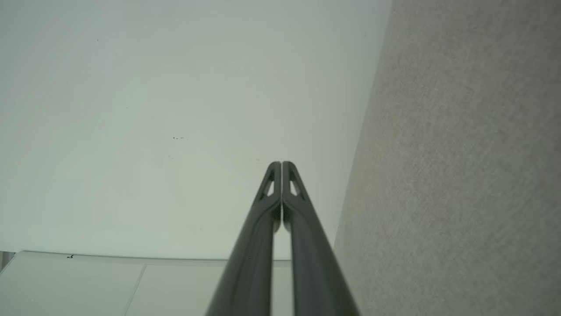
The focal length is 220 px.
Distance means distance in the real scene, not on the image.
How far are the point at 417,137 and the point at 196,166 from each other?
0.602 meters

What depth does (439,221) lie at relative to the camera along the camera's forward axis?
0.182 m

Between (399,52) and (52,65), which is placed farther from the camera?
(52,65)

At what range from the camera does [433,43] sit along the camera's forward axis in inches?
7.47

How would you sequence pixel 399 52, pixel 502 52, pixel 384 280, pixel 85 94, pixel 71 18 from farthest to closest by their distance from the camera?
pixel 85 94, pixel 71 18, pixel 384 280, pixel 399 52, pixel 502 52

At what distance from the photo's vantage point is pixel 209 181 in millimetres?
691

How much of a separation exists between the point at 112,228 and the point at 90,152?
33.8 centimetres

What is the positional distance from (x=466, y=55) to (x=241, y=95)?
501 mm

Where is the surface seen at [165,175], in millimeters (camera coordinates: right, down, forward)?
(-366, 64, 682)

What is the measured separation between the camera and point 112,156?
647 mm

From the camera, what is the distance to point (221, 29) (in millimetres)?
500

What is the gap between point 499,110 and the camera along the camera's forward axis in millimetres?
130

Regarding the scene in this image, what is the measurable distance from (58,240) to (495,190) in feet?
4.198

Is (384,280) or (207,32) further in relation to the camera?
(207,32)

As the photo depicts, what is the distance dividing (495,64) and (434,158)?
84 mm

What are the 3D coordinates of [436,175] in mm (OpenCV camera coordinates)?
(139, 18, 186)

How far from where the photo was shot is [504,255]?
5.02 inches

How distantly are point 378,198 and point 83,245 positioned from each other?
1123 mm

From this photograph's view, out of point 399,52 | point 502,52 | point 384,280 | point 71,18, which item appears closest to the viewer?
point 502,52

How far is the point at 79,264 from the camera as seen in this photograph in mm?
791

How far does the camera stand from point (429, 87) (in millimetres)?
194

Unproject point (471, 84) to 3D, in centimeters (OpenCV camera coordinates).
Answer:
(14.0, -5.1, 15.0)
